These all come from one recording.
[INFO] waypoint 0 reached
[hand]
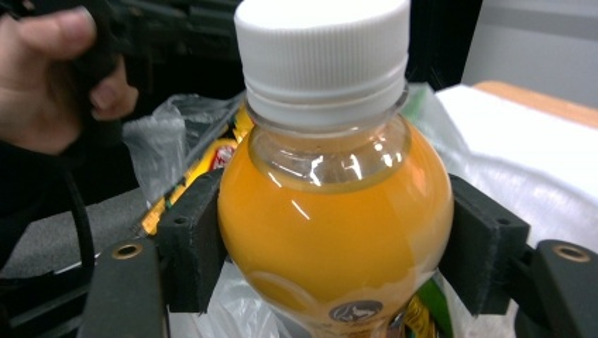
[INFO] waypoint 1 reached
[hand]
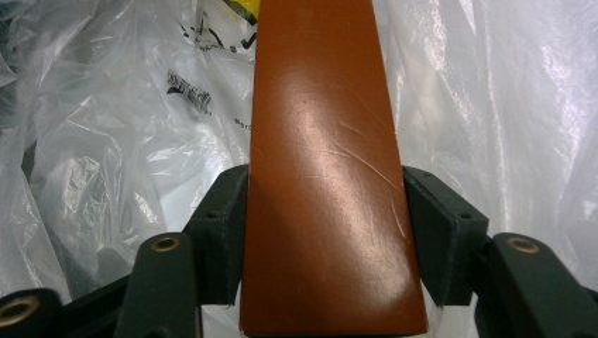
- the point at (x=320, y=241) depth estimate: 0.085 metres
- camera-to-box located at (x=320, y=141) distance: 0.102 metres
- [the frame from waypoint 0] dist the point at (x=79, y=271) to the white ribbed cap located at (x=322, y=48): 0.327 metres
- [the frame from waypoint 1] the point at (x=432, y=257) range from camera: 0.078 metres
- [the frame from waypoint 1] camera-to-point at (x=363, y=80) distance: 0.124 metres
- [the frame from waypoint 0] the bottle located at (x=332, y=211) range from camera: 0.062 metres
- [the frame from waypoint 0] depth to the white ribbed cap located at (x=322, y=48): 0.050 metres
